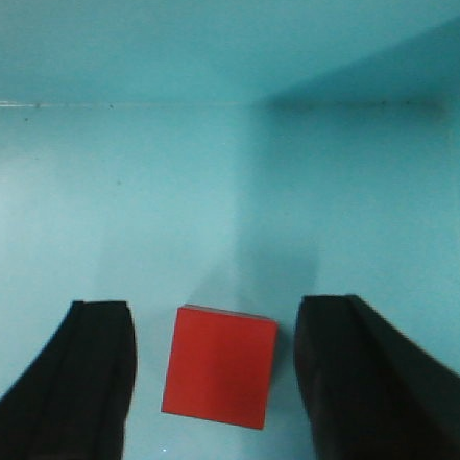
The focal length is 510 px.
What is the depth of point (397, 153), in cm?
19.5
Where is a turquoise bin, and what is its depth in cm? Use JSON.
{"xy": [187, 42], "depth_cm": 16.6}
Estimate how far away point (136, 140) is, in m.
0.21
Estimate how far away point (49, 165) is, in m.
0.21
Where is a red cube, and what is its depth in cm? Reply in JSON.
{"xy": [219, 365], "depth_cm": 16.1}
